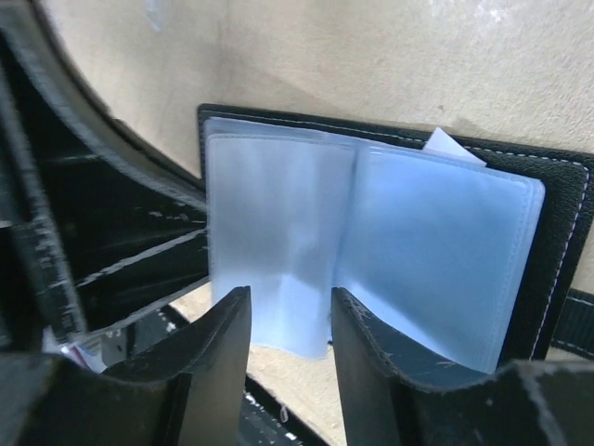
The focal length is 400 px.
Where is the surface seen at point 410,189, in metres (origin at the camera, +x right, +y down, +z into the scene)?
(0.038, -0.011, 0.134)

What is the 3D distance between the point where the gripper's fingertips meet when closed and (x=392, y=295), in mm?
38

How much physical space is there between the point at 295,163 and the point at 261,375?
147 mm

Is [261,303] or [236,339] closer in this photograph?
[236,339]

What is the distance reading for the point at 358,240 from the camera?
15.1cm

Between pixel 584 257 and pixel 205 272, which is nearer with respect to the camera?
pixel 584 257

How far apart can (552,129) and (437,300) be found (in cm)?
6.3

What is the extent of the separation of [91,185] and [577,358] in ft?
0.527

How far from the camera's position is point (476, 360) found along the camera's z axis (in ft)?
0.442

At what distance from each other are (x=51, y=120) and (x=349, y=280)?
0.368ft

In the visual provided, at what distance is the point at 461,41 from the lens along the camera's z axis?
11.8 cm

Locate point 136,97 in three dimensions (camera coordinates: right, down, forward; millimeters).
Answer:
(-90, -70, 225)

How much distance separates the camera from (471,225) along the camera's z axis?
12.5 centimetres

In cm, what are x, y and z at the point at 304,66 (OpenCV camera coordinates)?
(0.3, -5.9, 15.3)

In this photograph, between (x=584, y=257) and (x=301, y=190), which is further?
(x=301, y=190)

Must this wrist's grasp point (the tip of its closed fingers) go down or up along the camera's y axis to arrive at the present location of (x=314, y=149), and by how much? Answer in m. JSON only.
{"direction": "up", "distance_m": 0.055}

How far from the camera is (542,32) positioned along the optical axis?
0.106 m

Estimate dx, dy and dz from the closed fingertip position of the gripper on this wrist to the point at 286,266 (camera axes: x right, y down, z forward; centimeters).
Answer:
(-0.1, -1.1, 1.5)

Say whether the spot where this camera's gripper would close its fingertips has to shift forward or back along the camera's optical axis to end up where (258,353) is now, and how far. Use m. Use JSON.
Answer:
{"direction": "forward", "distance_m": 0.085}

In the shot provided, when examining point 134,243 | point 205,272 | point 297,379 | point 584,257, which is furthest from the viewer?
point 297,379

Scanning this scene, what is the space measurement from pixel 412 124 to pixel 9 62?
0.370 ft

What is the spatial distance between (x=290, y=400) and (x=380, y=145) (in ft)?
0.528

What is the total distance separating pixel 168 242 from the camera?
0.146 metres

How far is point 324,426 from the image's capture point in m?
0.218

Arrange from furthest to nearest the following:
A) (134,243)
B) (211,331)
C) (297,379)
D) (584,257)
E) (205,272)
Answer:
(297,379)
(205,272)
(134,243)
(584,257)
(211,331)

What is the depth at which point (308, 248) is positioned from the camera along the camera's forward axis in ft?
0.518

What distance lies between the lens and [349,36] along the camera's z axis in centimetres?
13.9
